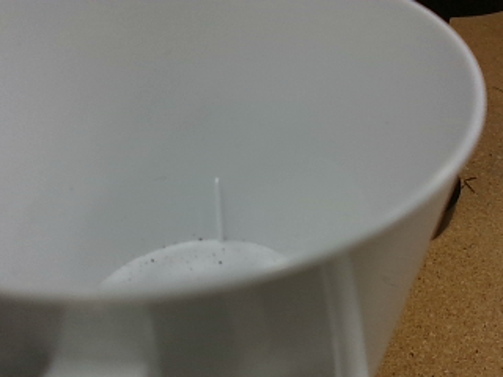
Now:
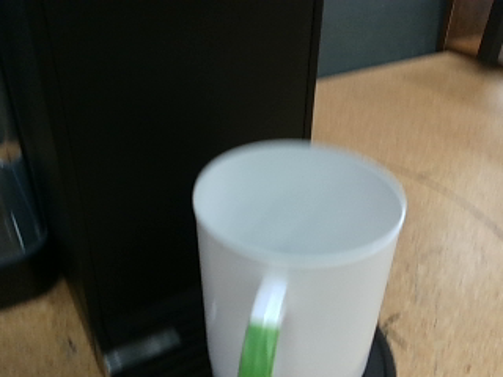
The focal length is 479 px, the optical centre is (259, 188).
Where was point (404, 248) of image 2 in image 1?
[491, 146]
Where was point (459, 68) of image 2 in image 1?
out of view
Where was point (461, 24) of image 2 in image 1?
out of view
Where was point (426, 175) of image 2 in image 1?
out of view
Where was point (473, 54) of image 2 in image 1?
out of view
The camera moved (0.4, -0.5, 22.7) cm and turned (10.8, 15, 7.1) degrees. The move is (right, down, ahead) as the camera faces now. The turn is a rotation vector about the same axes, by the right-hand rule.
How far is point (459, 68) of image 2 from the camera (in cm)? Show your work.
Same point in image 1: out of view, so can't triangulate
Depth by eye ≈ 66.7 cm
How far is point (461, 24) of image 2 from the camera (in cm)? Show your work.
Same point in image 1: out of view, so can't triangulate
Depth by eye ≈ 73.0 cm
